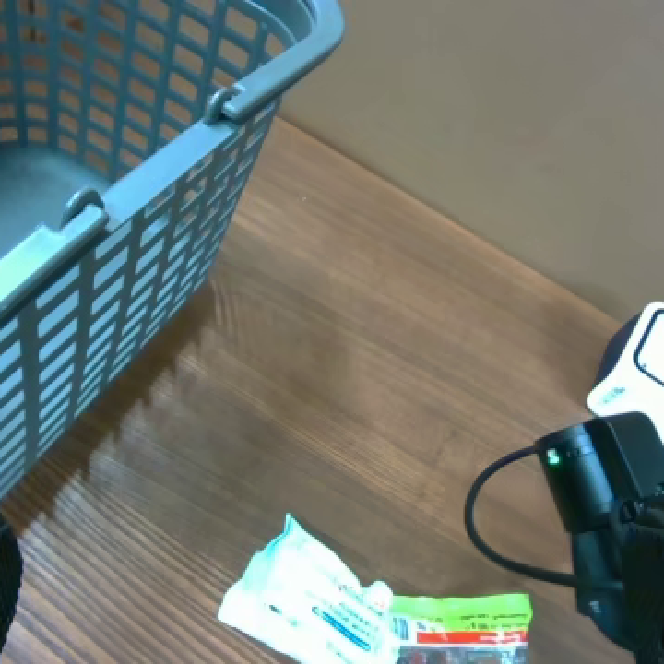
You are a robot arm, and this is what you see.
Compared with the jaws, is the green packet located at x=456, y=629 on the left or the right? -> right
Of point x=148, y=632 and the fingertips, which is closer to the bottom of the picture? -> point x=148, y=632
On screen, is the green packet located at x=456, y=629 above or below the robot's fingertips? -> below
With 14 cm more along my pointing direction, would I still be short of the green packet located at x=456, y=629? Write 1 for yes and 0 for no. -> 1
